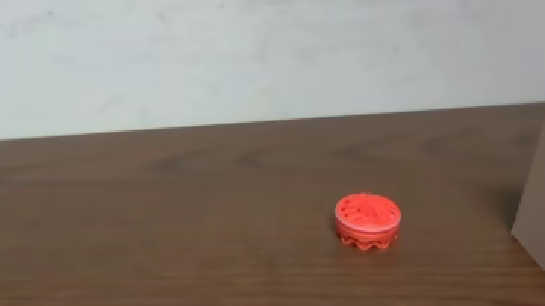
I need the width of the orange disc at (367, 212). Tell me briefly. -> 4.8cm or so.
